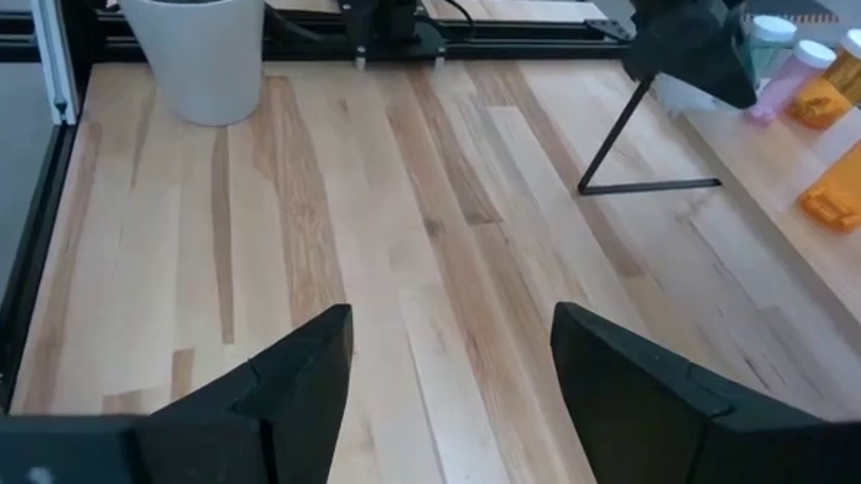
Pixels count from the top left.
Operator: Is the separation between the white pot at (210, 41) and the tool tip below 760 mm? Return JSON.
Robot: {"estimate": true}
